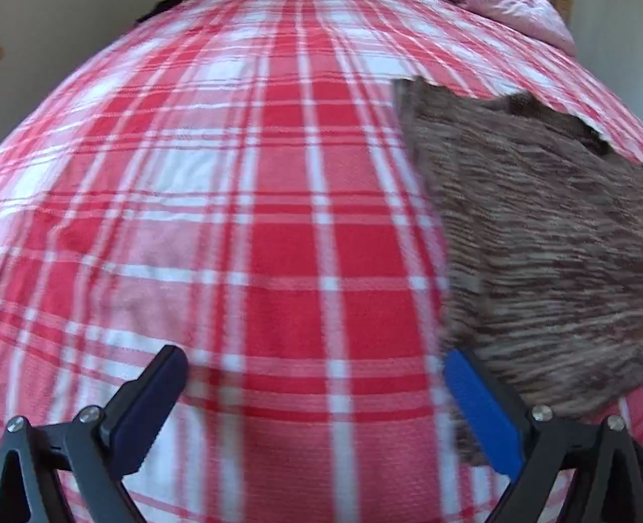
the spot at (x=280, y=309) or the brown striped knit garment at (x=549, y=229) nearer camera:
spot at (x=280, y=309)
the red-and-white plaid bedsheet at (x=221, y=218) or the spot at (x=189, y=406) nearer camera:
spot at (x=189, y=406)
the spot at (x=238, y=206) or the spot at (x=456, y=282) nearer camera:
spot at (x=456, y=282)
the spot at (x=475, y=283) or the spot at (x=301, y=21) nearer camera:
spot at (x=475, y=283)
